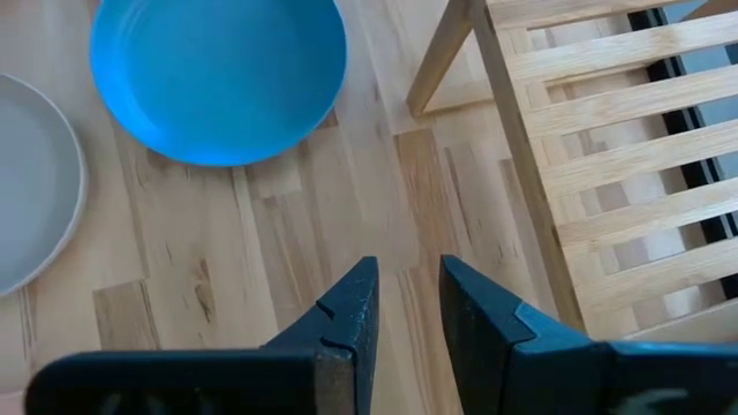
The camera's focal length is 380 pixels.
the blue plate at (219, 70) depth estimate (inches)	12.7
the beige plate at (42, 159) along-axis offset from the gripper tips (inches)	7.7
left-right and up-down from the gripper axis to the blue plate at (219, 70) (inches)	left: 5.8; up: 2.2
